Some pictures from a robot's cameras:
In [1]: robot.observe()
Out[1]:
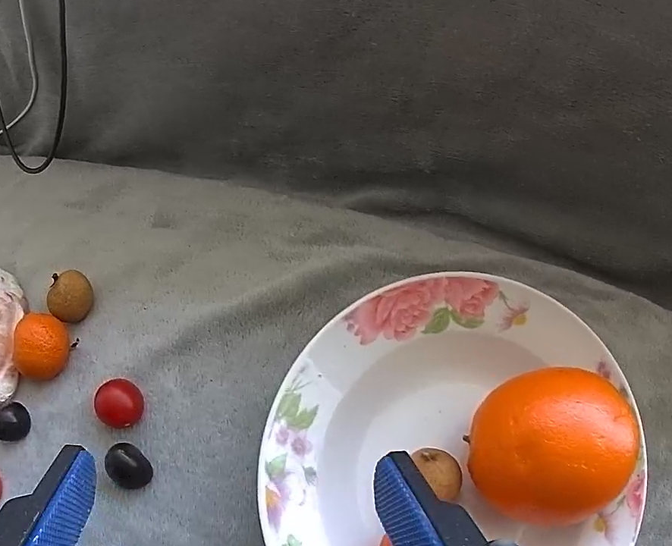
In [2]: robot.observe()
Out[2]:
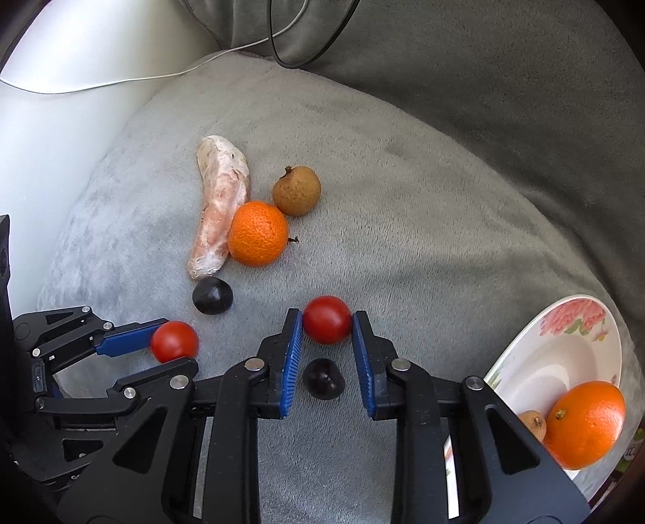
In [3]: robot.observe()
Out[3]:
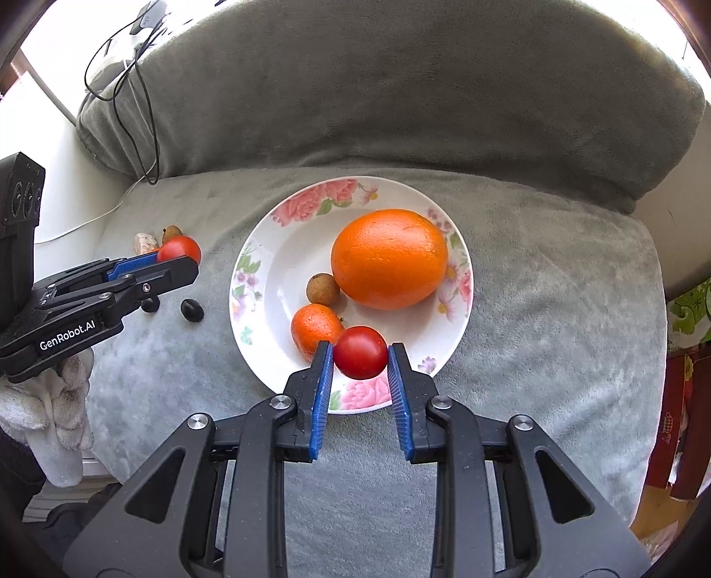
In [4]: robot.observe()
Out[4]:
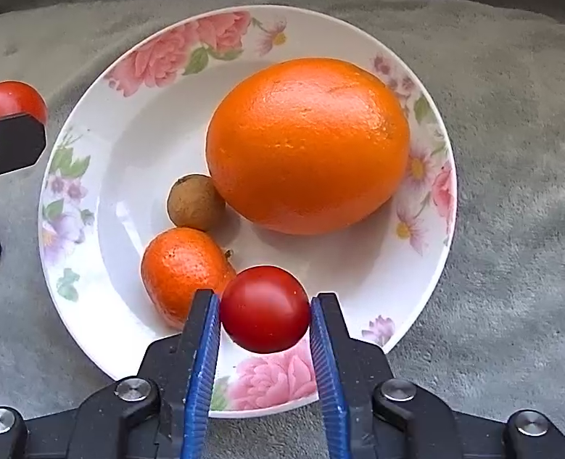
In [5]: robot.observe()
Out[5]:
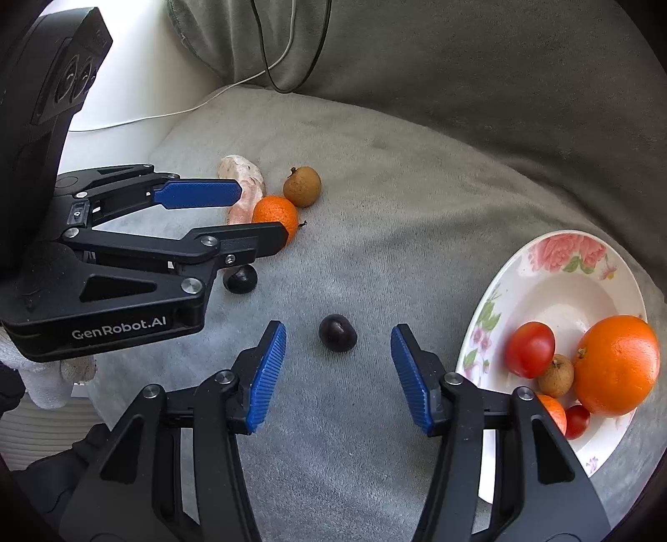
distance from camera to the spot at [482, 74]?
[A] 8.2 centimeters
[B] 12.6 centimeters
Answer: [B]
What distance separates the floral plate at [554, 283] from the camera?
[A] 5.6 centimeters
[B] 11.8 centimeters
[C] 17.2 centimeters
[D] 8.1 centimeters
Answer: [B]
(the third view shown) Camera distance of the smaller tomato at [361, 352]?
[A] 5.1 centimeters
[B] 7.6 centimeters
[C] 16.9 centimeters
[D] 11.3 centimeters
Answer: [D]
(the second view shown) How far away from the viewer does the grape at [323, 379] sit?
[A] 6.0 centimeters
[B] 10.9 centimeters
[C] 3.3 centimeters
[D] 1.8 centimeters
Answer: [B]
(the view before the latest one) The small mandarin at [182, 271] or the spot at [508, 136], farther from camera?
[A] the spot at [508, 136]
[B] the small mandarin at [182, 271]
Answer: [A]
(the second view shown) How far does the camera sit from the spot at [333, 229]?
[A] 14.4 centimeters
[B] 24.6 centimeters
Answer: [A]
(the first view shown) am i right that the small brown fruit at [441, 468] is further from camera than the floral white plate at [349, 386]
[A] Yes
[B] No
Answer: [B]
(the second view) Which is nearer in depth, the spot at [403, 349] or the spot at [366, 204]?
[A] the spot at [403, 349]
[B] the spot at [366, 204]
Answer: [A]
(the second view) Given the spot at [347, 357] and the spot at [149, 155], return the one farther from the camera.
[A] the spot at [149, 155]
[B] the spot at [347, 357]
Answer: [A]
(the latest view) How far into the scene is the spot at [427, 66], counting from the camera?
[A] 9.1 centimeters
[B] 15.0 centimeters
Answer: [B]
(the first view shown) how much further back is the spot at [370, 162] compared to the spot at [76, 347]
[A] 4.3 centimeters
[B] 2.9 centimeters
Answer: [A]
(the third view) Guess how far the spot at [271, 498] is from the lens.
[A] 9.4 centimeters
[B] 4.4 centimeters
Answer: [B]
